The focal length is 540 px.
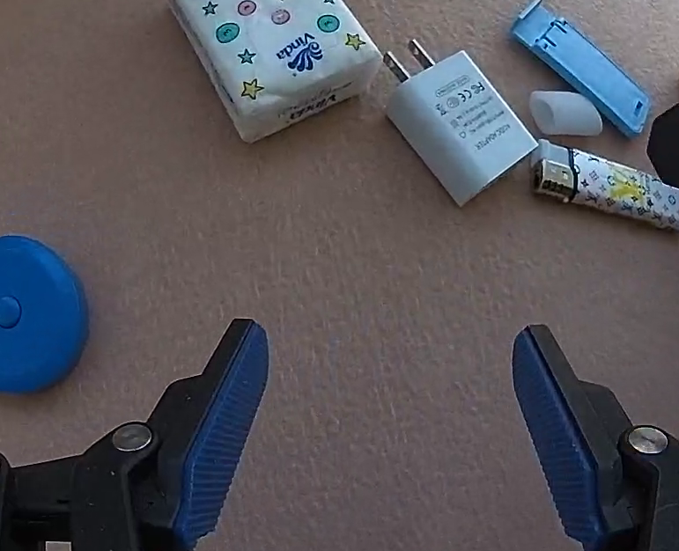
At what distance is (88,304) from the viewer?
0.540ft

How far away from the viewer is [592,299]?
0.197 metres

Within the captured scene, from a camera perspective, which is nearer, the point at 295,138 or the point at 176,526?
the point at 176,526

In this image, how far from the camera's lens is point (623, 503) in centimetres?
6.7

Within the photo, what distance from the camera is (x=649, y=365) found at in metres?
0.196

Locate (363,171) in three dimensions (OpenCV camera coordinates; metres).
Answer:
(0.008, -0.037, 0.191)

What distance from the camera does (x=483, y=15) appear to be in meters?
0.218

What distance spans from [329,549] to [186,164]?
0.138m

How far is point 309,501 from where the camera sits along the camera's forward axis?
0.165 m

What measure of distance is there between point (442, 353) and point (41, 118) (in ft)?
0.549

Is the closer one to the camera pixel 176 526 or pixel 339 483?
pixel 176 526

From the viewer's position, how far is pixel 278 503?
0.163m

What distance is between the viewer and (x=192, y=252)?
0.175 meters

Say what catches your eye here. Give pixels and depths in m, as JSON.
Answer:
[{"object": "blue phone stand", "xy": [582, 69], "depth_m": 0.212}, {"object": "patterned lighter", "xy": [613, 192], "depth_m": 0.198}, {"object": "blue round disc", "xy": [18, 312], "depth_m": 0.147}, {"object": "star-printed tissue pack", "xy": [269, 42], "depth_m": 0.164}, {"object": "small white cap", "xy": [564, 114], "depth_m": 0.201}, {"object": "white charger", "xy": [463, 139], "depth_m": 0.176}]

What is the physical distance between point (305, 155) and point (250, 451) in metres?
0.103

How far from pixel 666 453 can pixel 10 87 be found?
22.7 cm

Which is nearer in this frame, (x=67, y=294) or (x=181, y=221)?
(x=67, y=294)

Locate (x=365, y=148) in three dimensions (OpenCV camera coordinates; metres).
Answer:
(0.009, -0.046, 0.193)
